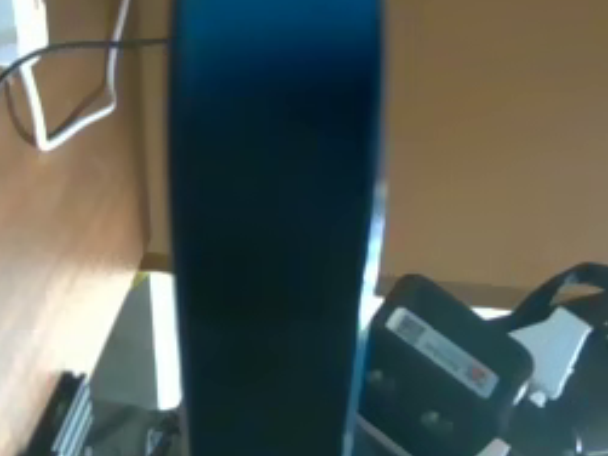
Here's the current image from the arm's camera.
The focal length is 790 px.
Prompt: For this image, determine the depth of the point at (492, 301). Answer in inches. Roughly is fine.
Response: 41

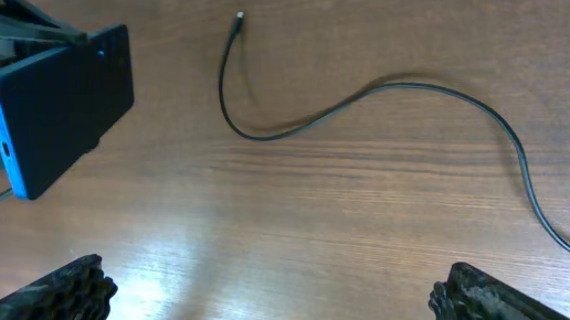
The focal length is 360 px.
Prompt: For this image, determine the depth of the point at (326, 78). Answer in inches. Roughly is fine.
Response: 14

